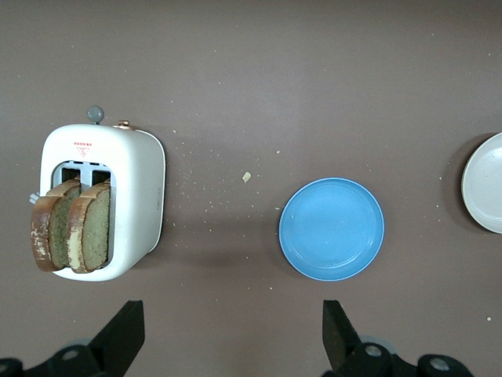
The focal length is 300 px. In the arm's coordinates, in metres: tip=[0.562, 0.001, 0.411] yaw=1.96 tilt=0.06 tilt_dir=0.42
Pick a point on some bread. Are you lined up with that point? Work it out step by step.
Bread: at (49, 215)
Spot straight below the gripper: (248, 192)
Offset right in the image ~ -0.229 m
Offset up in the image ~ 0.010 m (as if seen from straight overhead; perspective puts the point's pixel below the landing spot)
Image right, in the arm's axes = (cos(yaw), sin(yaw)) = (cos(1.96), sin(1.96)) = (-0.379, 0.925)
Image up, in the arm's axes = (-sin(yaw), cos(yaw)) = (-0.925, -0.379)
Move = offset right * image right + offset up * image up = -0.229 * (-0.379, 0.925) + 0.010 * (-0.925, -0.379) = (0.078, -0.216) m
New position = tip + move = (0.562, 0.001) + (0.078, -0.216) = (0.640, -0.215) m
Length of the move = sqrt(0.078**2 + (-0.216)**2) = 0.230 m
Lined up (within 0.02 m)? 0.230 >= 0.02, so no
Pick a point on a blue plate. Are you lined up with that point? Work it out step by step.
Blue plate: at (332, 227)
Spot straight below the gripper: (248, 192)
Offset right in the image ~ 0.161 m
Offset up in the image ~ -0.069 m
Image right, in the arm's axes = (cos(yaw), sin(yaw)) = (cos(1.96), sin(1.96)) = (-0.379, 0.925)
Image up, in the arm's axes = (-sin(yaw), cos(yaw)) = (-0.925, -0.379)
Move = offset right * image right + offset up * image up = 0.161 * (-0.379, 0.925) + (-0.069) * (-0.925, -0.379) = (0.003, 0.175) m
New position = tip + move = (0.562, 0.001) + (0.003, 0.175) = (0.565, 0.176) m
Length of the move = sqrt(0.003**2 + 0.175**2) = 0.175 m
Lined up (within 0.02 m)? 0.175 >= 0.02, so no
